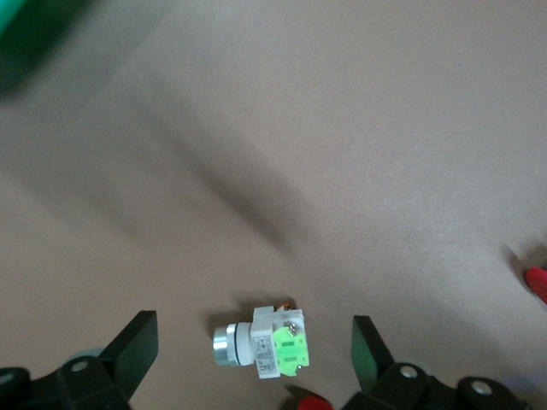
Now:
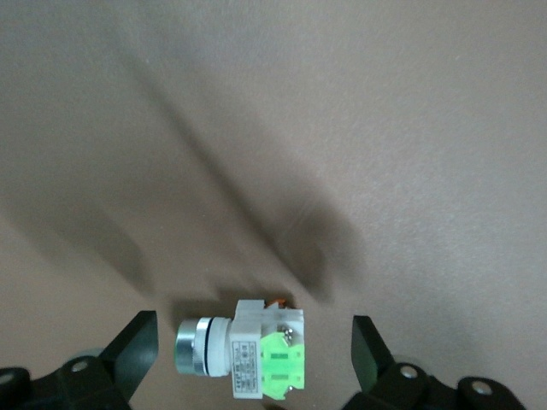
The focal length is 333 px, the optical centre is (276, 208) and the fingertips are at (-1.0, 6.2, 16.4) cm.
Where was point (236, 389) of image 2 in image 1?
[260, 372]
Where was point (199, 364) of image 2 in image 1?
[232, 357]
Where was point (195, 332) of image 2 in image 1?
[226, 335]
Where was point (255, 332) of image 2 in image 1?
[268, 329]
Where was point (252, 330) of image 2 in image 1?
[266, 327]
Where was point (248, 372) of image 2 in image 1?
[267, 358]
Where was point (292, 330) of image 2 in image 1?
[295, 325]
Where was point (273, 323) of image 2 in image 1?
[280, 321]
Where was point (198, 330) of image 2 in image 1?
[228, 333]
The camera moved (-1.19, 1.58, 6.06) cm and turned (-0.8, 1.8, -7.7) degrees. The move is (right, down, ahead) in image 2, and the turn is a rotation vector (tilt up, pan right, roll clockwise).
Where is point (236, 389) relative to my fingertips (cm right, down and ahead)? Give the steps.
In image 1: (260, 372)
Lens distortion: small
Without the rotation = (260, 372) rotated by (0.8, -1.8, 7.7) degrees = (228, 362)
Parallax in y = 362 - 389 = -27 px
Pixels from centre = 362 - 208 = 154 px
Depth = (focal length × move down - pixels from centre × move ahead) / parallax = (333 × 1.58 - 154 × 6.06) / (-27) = (526.14 - 933.24) / (-27) = -407.1 / (-27) = 15.1 cm
Right of the camera = (x - centre x) × depth / focal length = (236 - 276) × 15.1 / 333 = -1.8 cm
Down from the camera = (y - centre y) × depth / focal length = (389 - 208) × 15.1 / 333 = 8.2 cm
From the fingertips = (right, down, depth) - fingertips = (-1.8, 8.2, 15.1) - (-1.0, 6.2, 16.4) = (-0.8, 2.0, -1.3) cm
Between the fingers? no
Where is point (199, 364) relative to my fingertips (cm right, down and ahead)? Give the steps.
In image 1: (232, 357)
Lens distortion: small
Without the rotation = (232, 357) rotated by (0.8, -1.8, 7.7) degrees = (202, 344)
Parallax in y = 344 - 364 = -20 px
Pixels from centre = 344 - 208 = 136 px
Depth = (focal length × move down - pixels from centre × move ahead) / parallax = (333 × 1.58 - 136 × 6.06) / (-20) = (526.14 - 824.16) / (-20) = -298.02 / (-20) = 14.9 cm
Right of the camera = (x - centre x) × depth / focal length = (199 - 276) × 14.9 / 333 = -3.4 cm
Down from the camera = (y - centre y) × depth / focal length = (364 - 208) × 14.9 / 333 = 7.0 cm
From the fingertips = (right, down, depth) - fingertips = (-3.4, 7.0, 14.9) - (-1.0, 6.2, 16.4) = (-2.4, 0.8, -1.5) cm
Between the fingers? maybe
